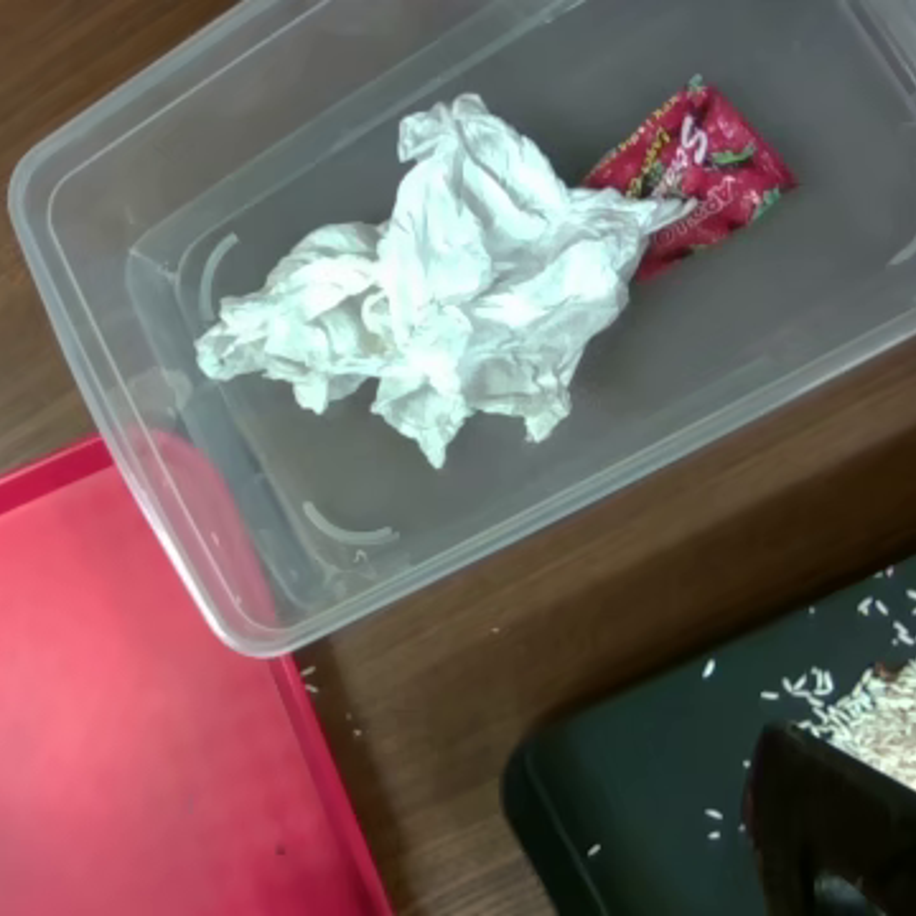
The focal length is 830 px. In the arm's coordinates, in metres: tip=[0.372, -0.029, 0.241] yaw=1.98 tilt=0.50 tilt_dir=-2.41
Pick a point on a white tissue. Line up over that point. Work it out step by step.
White tissue: at (449, 304)
Spot straight below the gripper: (457, 568)
Gap right in the picture ≈ 0.000 m
Gap up in the picture ≈ 0.099 m
Picture right, in the arm's axes = (cos(yaw), sin(yaw)) = (cos(1.98), sin(1.98)) = (-0.398, 0.917)
Picture up, in the arm's axes = (-sin(yaw), cos(yaw)) = (-0.917, -0.398)
Move = gap right × picture right + gap up × picture up = 0.000 × (-0.398, 0.917) + 0.099 × (-0.917, -0.398) = (-0.091, -0.039) m
Target = tip + move = (0.372, -0.029) + (-0.091, -0.039) = (0.281, -0.068) m
Distance to move = √((-0.091)² + (-0.039)²) = 0.099 m
Lined up already (within 0.02 m)? 0.099 ≥ 0.02, so no
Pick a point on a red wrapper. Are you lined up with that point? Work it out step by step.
Red wrapper: at (698, 156)
Spot straight below the gripper: (457, 568)
Gap right in the picture ≈ 0.091 m
Gap up in the picture ≈ 0.155 m
Picture right, in the arm's axes = (cos(yaw), sin(yaw)) = (cos(1.98), sin(1.98)) = (-0.398, 0.917)
Picture up, in the arm's axes = (-sin(yaw), cos(yaw)) = (-0.917, -0.398)
Move = gap right × picture right + gap up × picture up = 0.091 × (-0.398, 0.917) + 0.155 × (-0.917, -0.398) = (-0.178, 0.022) m
Target = tip + move = (0.372, -0.029) + (-0.178, 0.022) = (0.194, -0.007) m
Distance to move = √((-0.178)² + 0.022²) = 0.179 m
Lined up (within 0.02 m)? 0.179 ≥ 0.02, so no
